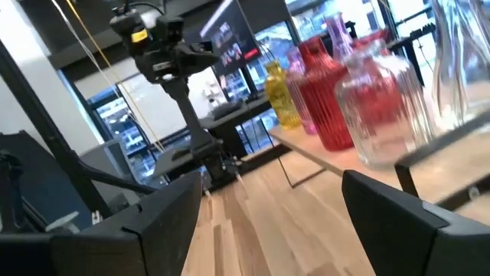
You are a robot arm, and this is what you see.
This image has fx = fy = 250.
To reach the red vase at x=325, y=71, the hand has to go right.
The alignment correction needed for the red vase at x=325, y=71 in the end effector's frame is 6.9 centimeters to the right and 2.9 centimeters up.
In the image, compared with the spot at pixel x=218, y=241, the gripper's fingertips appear higher.
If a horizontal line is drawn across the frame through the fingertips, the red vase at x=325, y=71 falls above it.
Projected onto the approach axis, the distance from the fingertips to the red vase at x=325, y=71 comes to 17.6 centimeters.
